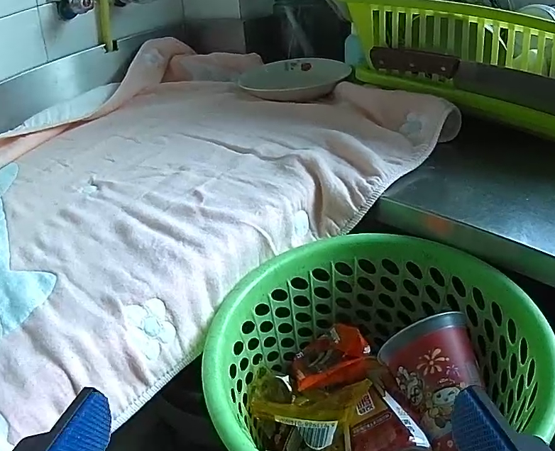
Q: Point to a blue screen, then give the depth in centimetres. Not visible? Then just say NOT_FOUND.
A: NOT_FOUND
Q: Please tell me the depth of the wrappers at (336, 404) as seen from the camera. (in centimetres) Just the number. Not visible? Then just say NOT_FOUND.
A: 32.7
